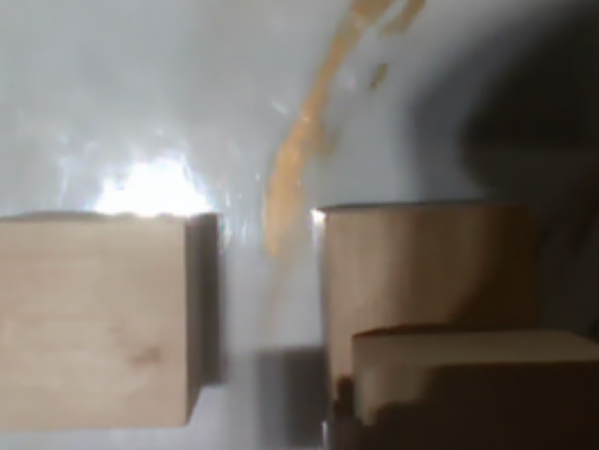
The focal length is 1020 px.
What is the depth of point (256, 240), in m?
0.285
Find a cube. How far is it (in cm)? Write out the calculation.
Location: (428, 272)
Endpoints: (321, 302), (536, 294)
Apparent size = sqrt((536 - 321)**2 + (302 - 294)**2) = 215 px
Physical size ~ 4.9 cm
Depth = focal length * physical size / apparent size = 1020 * 4.9 / 215 = 23.2 cm
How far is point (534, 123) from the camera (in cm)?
28.8
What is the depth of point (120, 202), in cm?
28.4
